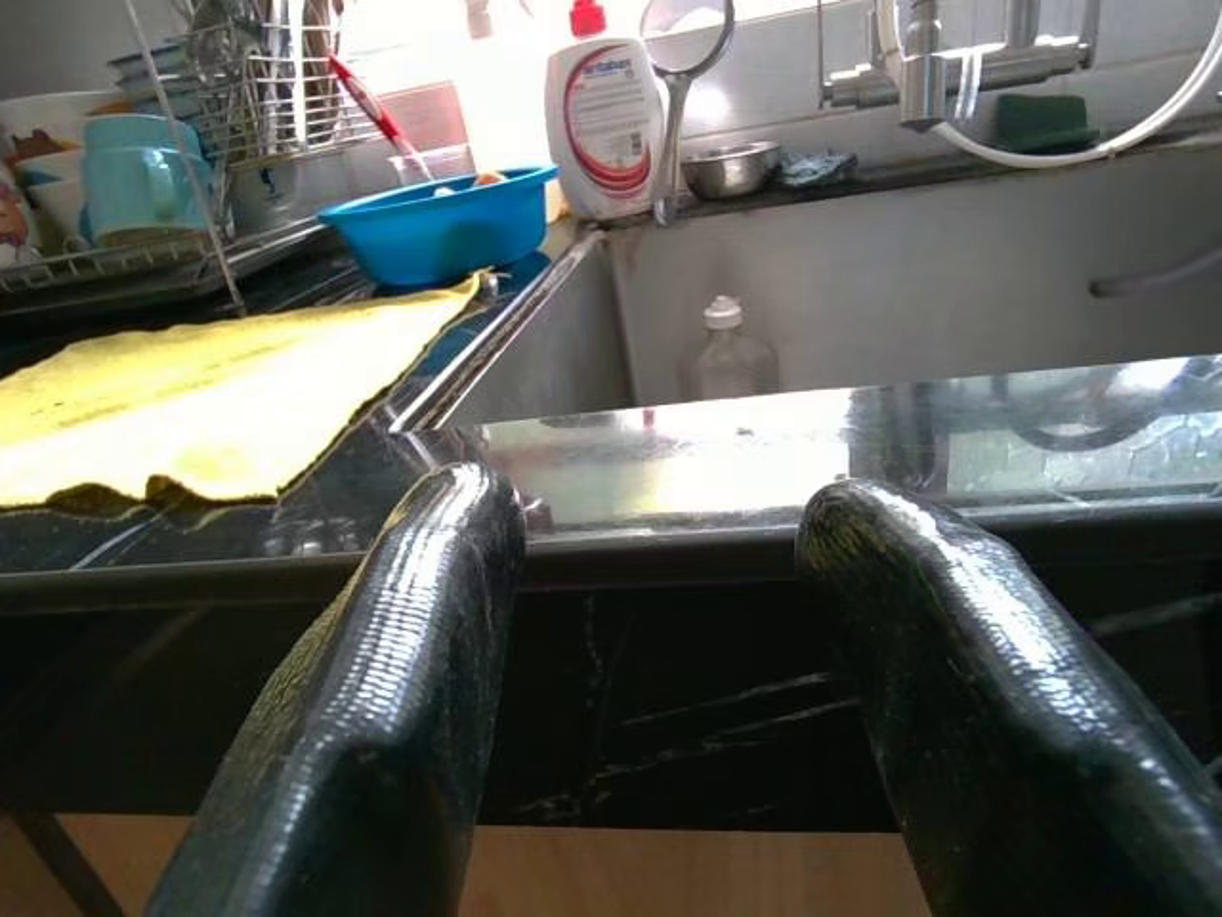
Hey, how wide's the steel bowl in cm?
3.8 cm
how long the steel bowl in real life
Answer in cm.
7.8 cm
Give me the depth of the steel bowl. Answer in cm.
63.2 cm
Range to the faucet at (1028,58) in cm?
57.0 cm
